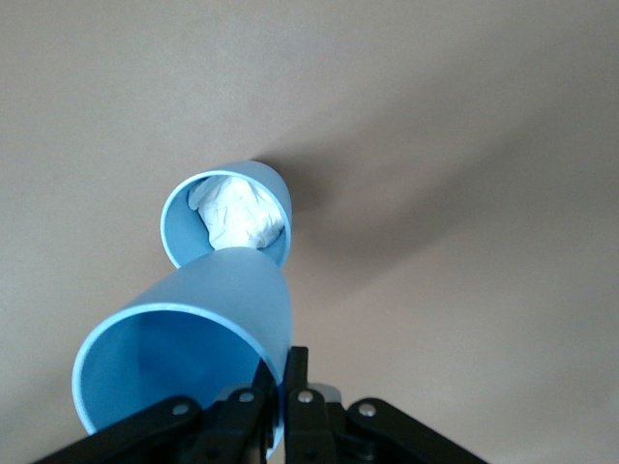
Ranking the spot at (516,73) and the spot at (536,280) by depth, the farther comes out as the spot at (536,280).
The range from the camera to the spot at (579,422) is 38.9 cm.
The depth of the spot at (175,362) is 18.3 cm.
In this image, the depth of the spot at (64,221) is roughly 34.1 cm.
